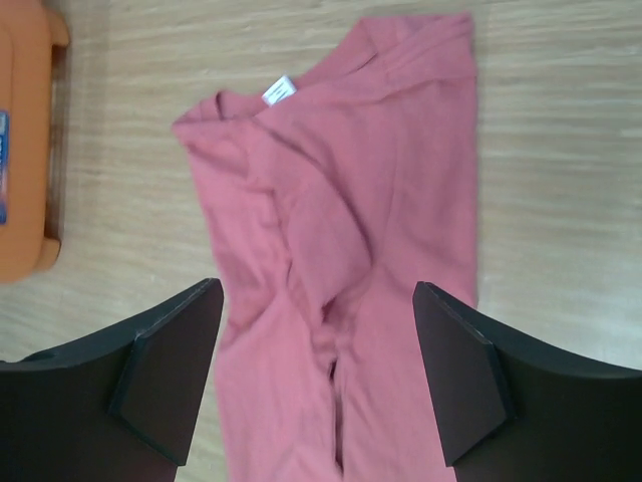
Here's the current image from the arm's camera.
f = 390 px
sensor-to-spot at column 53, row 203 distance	490 millimeters
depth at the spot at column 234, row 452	387 millimeters
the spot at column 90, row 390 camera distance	66 millimeters
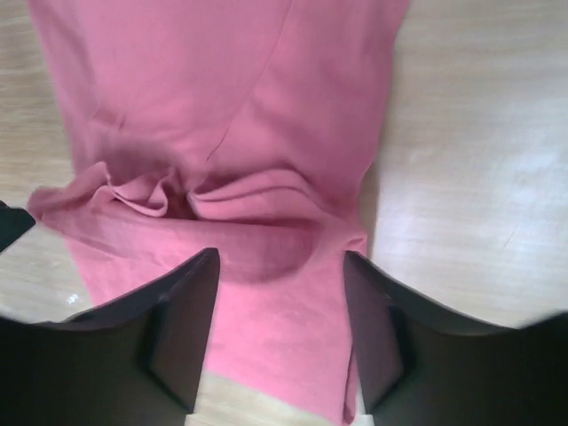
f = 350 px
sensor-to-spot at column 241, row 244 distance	219 millimeters
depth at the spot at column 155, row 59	222 millimeters
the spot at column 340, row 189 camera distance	208 millimeters
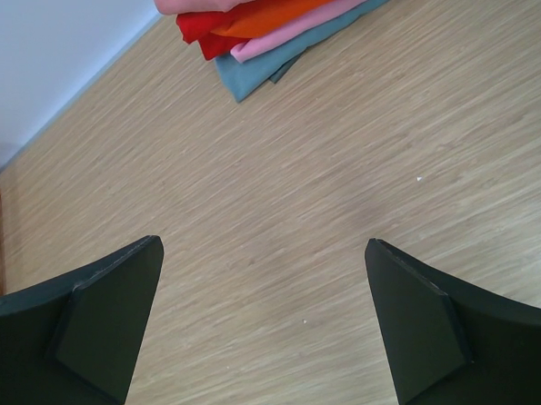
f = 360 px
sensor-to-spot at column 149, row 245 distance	133 millimeters
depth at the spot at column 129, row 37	641 millimeters
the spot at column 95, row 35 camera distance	622 millimeters
